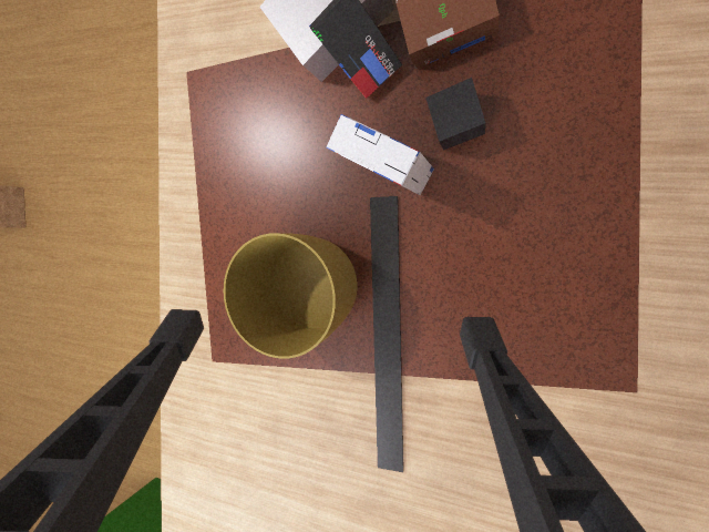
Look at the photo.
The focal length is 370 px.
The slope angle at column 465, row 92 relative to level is 0°.
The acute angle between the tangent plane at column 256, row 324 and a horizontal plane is 87°.
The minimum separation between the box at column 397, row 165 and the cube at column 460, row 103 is 0.7 inches.
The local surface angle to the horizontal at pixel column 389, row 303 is 0°.
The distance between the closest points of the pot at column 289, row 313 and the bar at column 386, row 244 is 0.7 inches.
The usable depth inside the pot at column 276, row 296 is 3.0 inches.
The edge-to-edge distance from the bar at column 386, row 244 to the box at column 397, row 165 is 0.4 inches.
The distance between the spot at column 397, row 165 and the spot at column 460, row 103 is 3.4 inches.
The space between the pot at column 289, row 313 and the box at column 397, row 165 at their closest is 3.1 inches.
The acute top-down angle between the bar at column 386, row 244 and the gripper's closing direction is 87°.
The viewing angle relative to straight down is 20°.
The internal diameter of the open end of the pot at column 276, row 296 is 4.3 inches.
